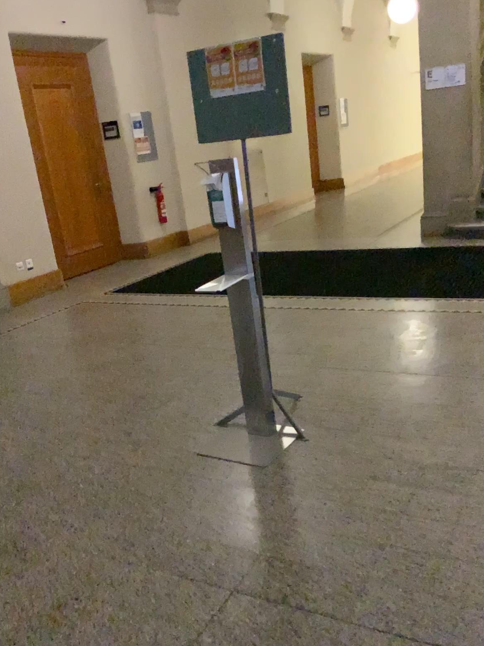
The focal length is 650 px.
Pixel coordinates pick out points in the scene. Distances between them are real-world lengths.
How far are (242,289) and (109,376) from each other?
164cm

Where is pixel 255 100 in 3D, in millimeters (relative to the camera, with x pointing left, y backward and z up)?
(-58, -2916, 983)

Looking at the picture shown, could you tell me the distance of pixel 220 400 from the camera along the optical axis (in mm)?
3728

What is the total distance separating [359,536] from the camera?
7.73 ft

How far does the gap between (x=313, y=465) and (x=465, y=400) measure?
960 mm

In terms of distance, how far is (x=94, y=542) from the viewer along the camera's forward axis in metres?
2.53

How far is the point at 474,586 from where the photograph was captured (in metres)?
2.03

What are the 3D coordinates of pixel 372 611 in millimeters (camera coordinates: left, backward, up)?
(-402, -1987, -887)

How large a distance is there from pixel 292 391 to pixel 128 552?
1.53 meters

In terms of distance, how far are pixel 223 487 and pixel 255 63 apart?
1844 mm

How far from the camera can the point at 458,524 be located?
2345mm

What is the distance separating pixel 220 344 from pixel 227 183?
2.00 meters

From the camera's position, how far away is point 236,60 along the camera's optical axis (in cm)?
294

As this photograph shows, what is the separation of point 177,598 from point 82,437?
150cm

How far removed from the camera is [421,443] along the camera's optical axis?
2.96m

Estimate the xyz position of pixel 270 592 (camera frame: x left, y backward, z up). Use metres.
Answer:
(-0.09, -2.13, -0.89)

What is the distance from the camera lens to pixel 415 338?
170 inches

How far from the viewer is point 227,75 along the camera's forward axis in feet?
9.76
